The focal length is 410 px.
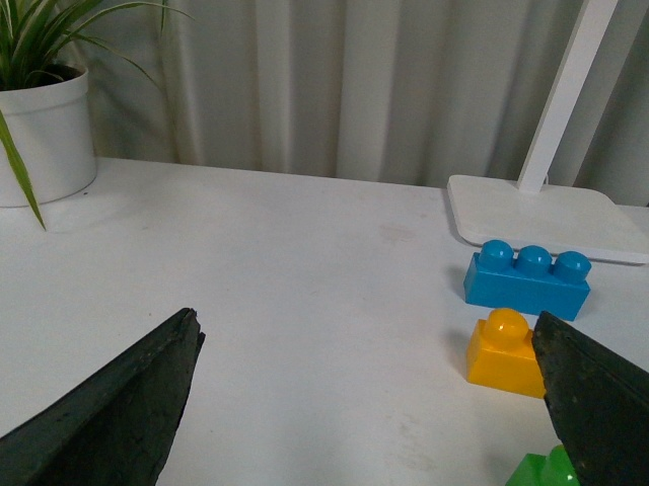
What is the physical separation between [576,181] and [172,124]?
2.142 feet

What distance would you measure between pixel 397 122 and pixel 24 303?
0.507 m

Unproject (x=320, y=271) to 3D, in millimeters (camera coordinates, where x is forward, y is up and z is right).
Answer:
(408, -23, -3)

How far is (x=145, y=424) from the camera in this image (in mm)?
76

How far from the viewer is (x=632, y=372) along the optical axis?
0.076 metres

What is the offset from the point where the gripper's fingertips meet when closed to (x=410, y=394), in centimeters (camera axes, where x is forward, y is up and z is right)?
(18.8, -8.6, 5.2)

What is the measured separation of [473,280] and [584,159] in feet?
1.281

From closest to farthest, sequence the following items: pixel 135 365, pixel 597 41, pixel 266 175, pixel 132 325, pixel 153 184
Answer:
1. pixel 135 365
2. pixel 132 325
3. pixel 597 41
4. pixel 153 184
5. pixel 266 175

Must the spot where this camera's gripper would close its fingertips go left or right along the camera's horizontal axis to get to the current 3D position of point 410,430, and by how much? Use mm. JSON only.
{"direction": "right", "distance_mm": 47}

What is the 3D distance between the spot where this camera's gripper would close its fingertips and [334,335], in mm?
239

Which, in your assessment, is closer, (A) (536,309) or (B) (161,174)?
(A) (536,309)

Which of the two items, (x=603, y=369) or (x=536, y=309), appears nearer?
(x=603, y=369)

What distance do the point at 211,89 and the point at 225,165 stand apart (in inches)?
4.78

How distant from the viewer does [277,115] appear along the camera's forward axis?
23.97 inches

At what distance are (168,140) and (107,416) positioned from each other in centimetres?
69.4

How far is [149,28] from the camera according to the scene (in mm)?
581

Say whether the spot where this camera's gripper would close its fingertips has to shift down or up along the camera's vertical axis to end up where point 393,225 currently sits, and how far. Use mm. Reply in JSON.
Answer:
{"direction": "up", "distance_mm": 47}

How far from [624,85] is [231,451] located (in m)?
0.645

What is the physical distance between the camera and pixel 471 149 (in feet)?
1.930

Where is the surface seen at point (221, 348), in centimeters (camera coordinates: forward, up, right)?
(31.8, -7.9, -8.1)

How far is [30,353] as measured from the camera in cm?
30.6

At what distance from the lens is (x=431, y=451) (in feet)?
0.837

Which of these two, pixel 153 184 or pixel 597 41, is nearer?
pixel 597 41

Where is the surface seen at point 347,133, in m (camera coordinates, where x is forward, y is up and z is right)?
(0.609, 0.174, 0.035)

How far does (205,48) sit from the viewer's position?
1.871 feet

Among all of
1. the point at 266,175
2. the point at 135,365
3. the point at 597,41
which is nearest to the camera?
the point at 135,365

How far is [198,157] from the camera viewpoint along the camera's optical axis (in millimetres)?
655
